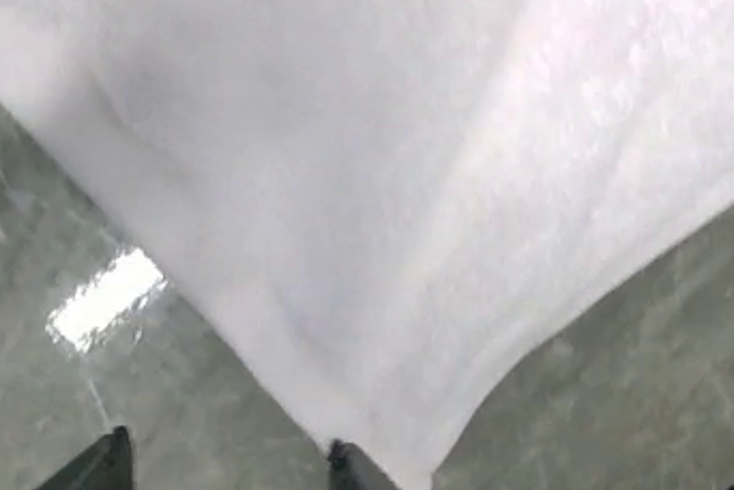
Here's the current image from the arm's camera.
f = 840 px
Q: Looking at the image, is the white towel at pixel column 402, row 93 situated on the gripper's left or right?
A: Should be right.
